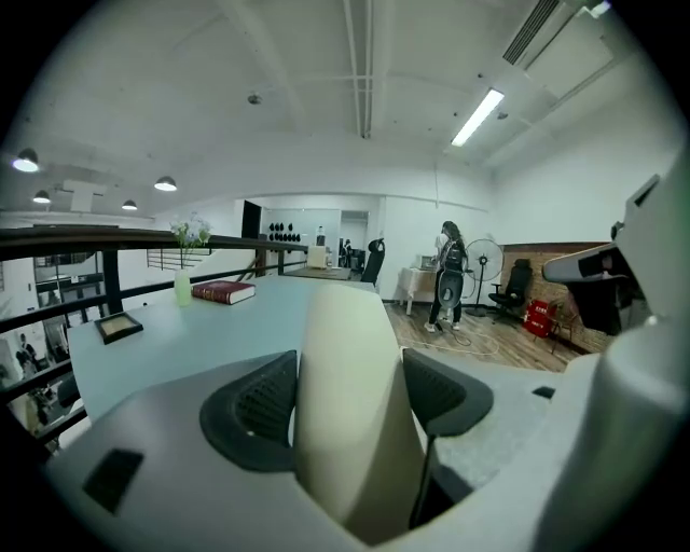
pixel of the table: 205,330
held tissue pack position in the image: not found
